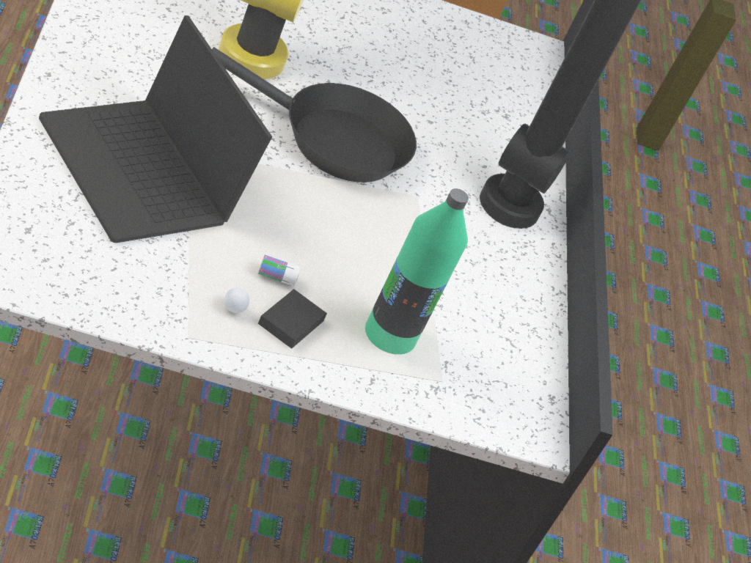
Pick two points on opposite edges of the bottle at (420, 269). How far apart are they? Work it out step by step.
True size ≈ 8.6 cm
Edges: (396, 257), (447, 282)
Size in the image = √((447 - 396)² + (282 - 257)²) = 57 px
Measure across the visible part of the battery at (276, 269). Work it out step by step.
True size ≈ 6.1 cm
Edges: (261, 264), (297, 276)
Size in the image = √((297 - 261)² + (276 - 264)²) = 38 px
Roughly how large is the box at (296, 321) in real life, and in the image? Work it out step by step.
True size ≈ 7.1 cm
Edges: (274, 305), (310, 332)
Size in the image = √((310 - 274)² + (332 - 305)²) = 45 px
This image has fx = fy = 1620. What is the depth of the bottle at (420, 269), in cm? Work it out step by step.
Distance from the camera = focal length · true size / size in the image = 1620 · 8.6 / 57 = 244.4 cm
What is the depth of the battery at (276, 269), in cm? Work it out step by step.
Distance from the camera = focal length · true size / size in the image = 1620 · 6.1 / 38 = 260.1 cm
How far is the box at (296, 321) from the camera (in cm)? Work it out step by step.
Distance from the camera = focal length · true size / size in the image = 1620 · 7.1 / 45 = 255.6 cm
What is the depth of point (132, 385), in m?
3.341
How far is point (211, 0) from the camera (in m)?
3.092
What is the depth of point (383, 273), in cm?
270.4
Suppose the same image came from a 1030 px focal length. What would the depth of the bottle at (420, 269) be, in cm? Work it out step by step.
Distance from the camera = focal length · true size / size in the image = 1030 · 8.6 / 57 = 155.4 cm
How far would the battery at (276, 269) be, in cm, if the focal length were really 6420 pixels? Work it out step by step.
Distance from the camera = focal length · true size / size in the image = 6420 · 6.1 / 38 = 1030.6 cm
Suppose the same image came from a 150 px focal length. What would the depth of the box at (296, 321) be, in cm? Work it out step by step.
Distance from the camera = focal length · true size / size in the image = 150 · 7.1 / 45 = 23.7 cm
